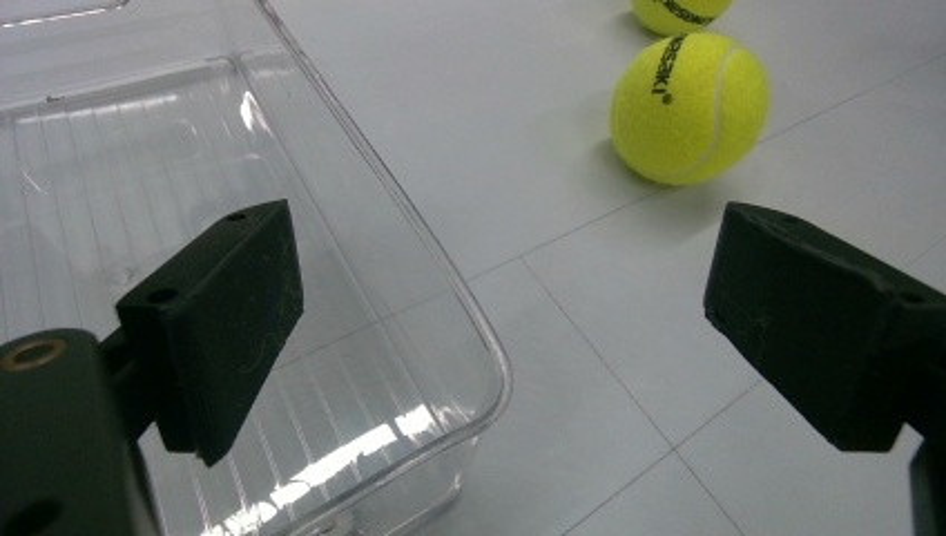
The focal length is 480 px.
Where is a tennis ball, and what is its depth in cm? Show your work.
Pixel: (690, 92)
Endpoints: (688, 34), (688, 184)
Apparent size = 184 − 34 = 150 px
Physical size ≈ 6.2 cm
Distance = focal length × physical size ÷ apparent size = 480 × 6.2 ÷ 150 = 19.8 cm
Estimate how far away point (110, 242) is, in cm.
18.6
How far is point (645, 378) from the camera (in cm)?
17.3
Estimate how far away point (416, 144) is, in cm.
23.1
